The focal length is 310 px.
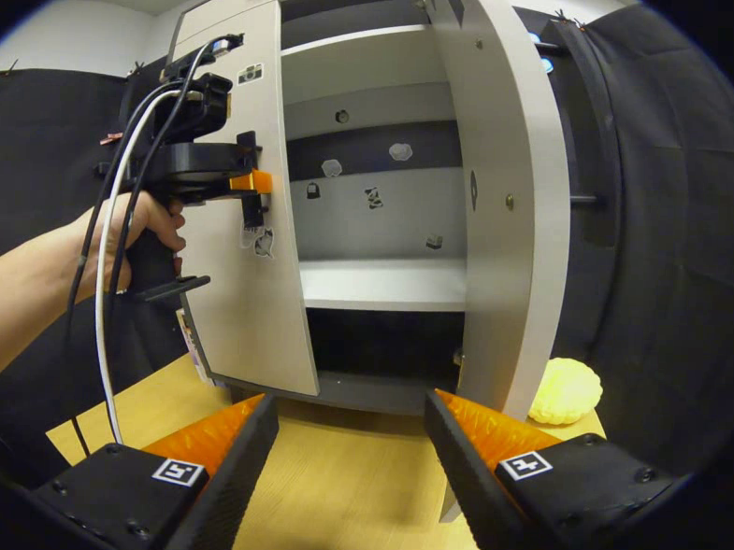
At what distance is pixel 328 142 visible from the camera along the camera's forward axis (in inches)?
22.11

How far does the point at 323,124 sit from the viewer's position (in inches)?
21.57

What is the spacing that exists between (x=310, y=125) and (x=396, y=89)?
204 mm

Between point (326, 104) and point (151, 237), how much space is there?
1.631ft

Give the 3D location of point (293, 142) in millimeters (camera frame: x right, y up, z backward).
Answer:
(-153, 319, -564)

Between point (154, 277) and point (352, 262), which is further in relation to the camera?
point (352, 262)

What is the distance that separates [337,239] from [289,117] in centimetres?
32.5

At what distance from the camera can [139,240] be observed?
0.661 ft

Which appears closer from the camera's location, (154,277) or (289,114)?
(154,277)

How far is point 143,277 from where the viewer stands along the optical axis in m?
0.208

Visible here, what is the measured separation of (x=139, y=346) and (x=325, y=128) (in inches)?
44.17

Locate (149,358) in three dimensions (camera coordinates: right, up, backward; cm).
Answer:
(-86.5, -39.3, -92.9)

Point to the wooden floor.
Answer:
(344, 500)

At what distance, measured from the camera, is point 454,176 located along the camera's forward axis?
1.869ft

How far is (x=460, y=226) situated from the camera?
1.978ft

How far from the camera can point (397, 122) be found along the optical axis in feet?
1.774

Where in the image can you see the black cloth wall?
(681, 219)

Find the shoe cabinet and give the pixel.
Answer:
(381, 202)

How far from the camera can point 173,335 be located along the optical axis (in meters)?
0.894
